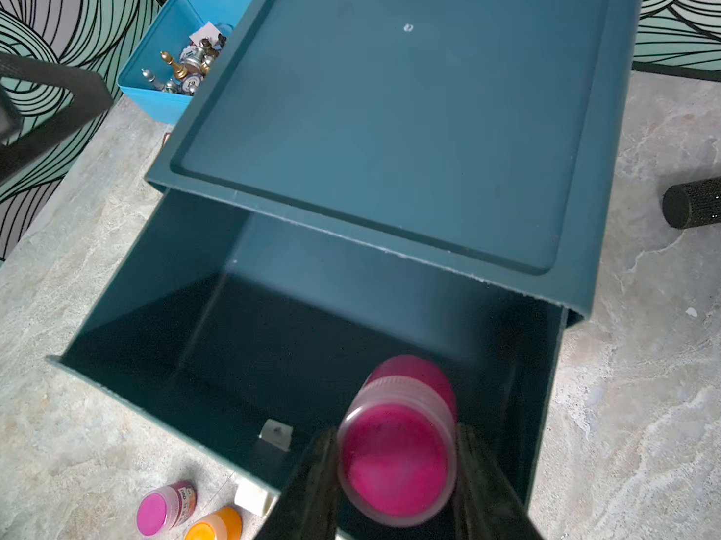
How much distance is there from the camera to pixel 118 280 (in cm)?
15.9

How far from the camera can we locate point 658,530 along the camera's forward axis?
0.232 metres

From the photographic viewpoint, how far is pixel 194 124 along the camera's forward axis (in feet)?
0.528

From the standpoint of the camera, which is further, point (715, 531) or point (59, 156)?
point (59, 156)

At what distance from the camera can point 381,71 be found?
146 mm

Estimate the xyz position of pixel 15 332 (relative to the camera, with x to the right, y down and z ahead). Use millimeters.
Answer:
(-434, 72, 463)

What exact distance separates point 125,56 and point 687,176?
84.0 cm

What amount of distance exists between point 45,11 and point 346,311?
67.0 cm

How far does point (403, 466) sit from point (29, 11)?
745mm

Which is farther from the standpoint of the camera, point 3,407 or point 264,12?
point 3,407

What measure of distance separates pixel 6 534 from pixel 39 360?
0.533ft

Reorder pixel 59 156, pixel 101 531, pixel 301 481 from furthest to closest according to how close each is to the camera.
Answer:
pixel 59 156, pixel 101 531, pixel 301 481

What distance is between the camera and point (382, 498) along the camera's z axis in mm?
84

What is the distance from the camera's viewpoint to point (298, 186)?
138mm

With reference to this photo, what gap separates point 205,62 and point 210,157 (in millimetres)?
443

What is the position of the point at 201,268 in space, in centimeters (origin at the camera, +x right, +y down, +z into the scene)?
(-9.0, -0.1, 19.8)

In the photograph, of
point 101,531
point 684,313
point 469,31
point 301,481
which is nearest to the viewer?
point 301,481

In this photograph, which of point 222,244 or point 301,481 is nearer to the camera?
point 301,481

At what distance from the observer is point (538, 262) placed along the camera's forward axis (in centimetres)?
10.4

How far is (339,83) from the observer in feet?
0.493

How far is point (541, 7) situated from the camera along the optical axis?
0.134 m

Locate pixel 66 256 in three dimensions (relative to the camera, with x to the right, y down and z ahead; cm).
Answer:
(-39.4, -1.8, 48.3)

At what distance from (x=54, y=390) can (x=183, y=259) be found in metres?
0.371
